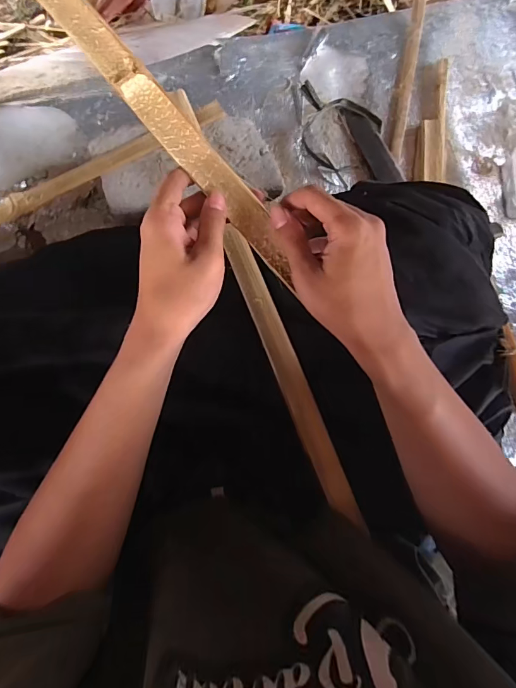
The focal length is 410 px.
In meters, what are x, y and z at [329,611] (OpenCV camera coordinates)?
(0.043, 0.162, 0.316)

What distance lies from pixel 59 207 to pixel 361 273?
0.459 metres

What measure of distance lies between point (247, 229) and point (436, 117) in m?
0.452

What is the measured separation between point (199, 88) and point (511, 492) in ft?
1.972

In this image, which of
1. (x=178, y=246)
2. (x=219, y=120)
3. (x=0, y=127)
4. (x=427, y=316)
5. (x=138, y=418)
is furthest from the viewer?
(x=0, y=127)

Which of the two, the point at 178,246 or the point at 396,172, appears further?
the point at 396,172

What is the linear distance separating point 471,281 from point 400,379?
0.143 meters

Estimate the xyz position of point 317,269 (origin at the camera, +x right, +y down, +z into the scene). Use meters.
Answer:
(0.043, -0.060, 0.305)

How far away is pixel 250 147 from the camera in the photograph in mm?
484

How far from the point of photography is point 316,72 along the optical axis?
57.6 cm

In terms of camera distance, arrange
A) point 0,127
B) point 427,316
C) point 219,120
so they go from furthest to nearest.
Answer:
point 0,127 → point 219,120 → point 427,316

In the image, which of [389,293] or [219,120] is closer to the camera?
[389,293]

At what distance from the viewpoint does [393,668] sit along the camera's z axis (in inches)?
10.79

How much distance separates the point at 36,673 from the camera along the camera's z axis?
11.30 inches

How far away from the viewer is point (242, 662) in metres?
0.301

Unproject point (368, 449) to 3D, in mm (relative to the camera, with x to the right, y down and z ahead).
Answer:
(105, 92, 449)

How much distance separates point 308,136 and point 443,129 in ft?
0.653

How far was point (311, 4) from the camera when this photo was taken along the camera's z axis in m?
1.016

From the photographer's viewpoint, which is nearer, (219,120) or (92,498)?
(92,498)

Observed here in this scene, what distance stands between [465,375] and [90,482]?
329mm

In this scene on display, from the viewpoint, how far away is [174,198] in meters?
0.292

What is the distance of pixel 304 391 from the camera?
0.435m

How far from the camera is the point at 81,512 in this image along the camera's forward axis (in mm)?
321
